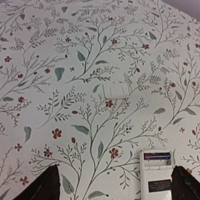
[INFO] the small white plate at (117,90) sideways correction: 2mm right
